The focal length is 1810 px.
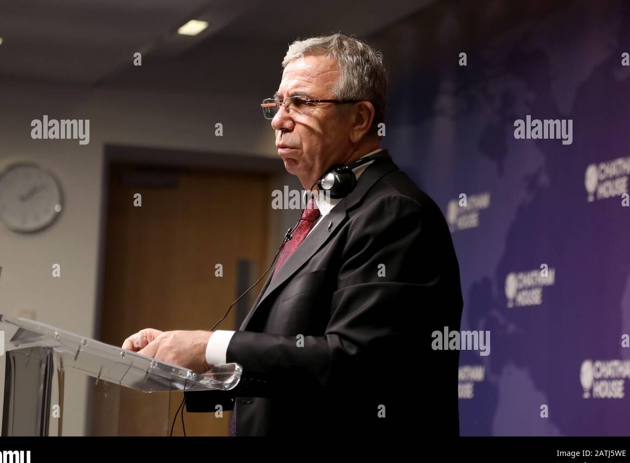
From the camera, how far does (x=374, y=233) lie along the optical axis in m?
3.28

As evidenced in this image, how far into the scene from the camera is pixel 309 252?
11.5 feet

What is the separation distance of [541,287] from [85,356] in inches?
185

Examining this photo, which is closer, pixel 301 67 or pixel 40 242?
pixel 301 67

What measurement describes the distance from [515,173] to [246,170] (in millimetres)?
4370

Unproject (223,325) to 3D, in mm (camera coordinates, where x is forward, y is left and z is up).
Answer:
(11435, 578, -597)

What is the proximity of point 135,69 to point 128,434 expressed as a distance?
8.18m

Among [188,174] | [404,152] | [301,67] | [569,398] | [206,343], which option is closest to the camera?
[206,343]

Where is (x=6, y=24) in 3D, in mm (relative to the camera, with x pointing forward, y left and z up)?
(8696, 1488, 1001)

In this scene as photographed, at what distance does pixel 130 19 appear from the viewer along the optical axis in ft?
28.2

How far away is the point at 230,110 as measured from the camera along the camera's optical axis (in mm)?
11384

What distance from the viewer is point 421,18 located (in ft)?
31.7

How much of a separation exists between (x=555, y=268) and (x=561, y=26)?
100 cm

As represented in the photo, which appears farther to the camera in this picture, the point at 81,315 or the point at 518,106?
the point at 81,315

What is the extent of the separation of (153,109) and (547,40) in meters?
4.04

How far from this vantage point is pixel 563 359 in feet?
23.1

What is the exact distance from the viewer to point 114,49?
9.43m

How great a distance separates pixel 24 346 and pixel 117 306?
8463 mm

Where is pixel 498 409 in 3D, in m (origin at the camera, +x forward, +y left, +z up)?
(7.86, -0.80, -0.77)

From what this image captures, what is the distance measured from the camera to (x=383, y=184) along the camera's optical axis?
11.7 ft

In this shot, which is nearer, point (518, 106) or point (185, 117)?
point (518, 106)

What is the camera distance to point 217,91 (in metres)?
11.3

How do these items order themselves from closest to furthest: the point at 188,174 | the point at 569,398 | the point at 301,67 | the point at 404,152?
the point at 301,67
the point at 569,398
the point at 404,152
the point at 188,174
